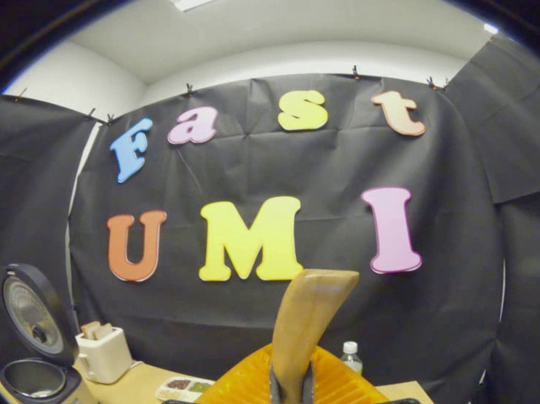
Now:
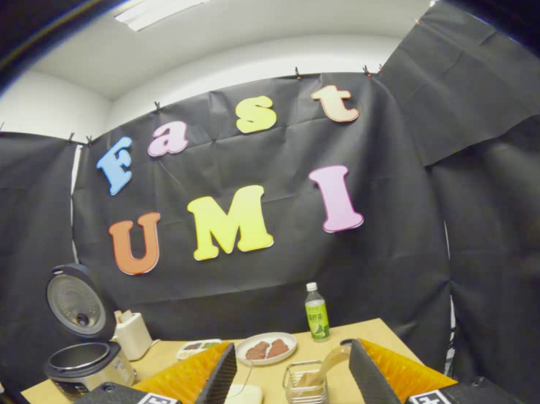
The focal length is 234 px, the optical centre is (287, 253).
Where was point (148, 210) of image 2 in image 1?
[155, 207]
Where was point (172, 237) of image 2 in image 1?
[177, 245]
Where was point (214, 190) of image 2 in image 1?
[237, 195]
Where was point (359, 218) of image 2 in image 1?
[417, 259]
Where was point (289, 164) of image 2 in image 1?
[337, 177]
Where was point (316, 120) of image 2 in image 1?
[375, 128]
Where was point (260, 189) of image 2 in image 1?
[297, 203]
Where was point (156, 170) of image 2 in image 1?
[173, 160]
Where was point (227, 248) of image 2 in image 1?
[242, 272]
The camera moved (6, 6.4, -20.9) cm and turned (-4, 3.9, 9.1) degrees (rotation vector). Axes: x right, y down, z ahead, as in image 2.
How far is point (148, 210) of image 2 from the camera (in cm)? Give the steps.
In image 1: (155, 207)
Lens distortion: too large to triangulate
Depth by eye ≈ 92.4 cm
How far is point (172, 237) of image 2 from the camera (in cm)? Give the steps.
In image 1: (177, 245)
Lens distortion: too large to triangulate
Depth by eye ≈ 92.7 cm
